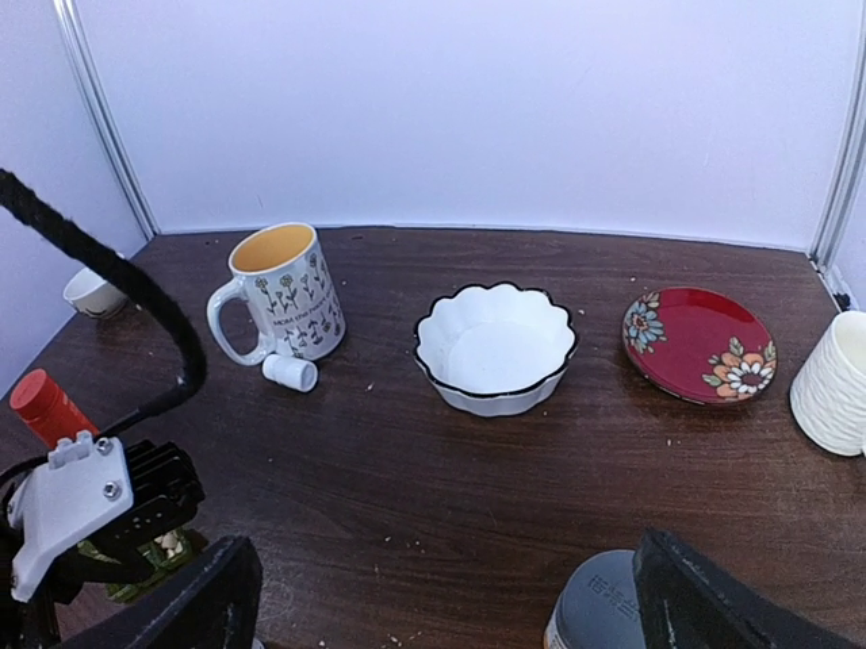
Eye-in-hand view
If a laser dot intended for the white cap near (292,372) fell on the bottle near (43,419), would the dot be off to the left or right of where it should be?
(a) right
(b) left
Answer: b
In this photo, which edge of the bottle near (43,419) faces toward the white cap near (292,372): left or right?
(a) left
(b) right
Answer: b
